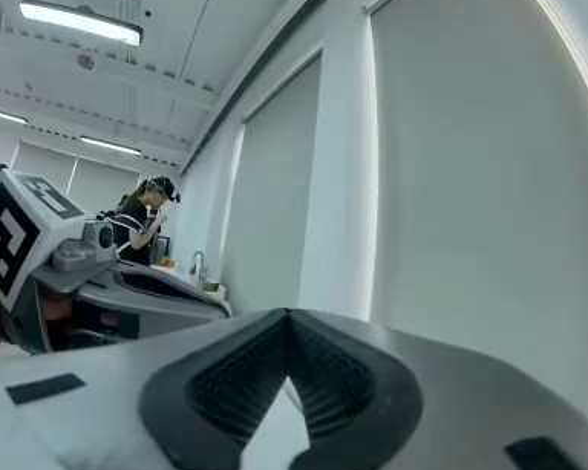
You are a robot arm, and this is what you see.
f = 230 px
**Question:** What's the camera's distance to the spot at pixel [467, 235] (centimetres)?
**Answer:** 58.1 centimetres

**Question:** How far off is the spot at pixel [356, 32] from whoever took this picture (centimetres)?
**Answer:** 84.6 centimetres

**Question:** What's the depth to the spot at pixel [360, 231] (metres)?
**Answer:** 0.863 metres

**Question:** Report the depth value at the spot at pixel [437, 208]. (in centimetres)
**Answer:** 66.5 centimetres

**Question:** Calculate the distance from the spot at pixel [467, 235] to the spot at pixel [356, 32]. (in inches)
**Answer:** 41.1 inches

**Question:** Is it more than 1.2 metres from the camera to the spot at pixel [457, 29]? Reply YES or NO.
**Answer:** NO

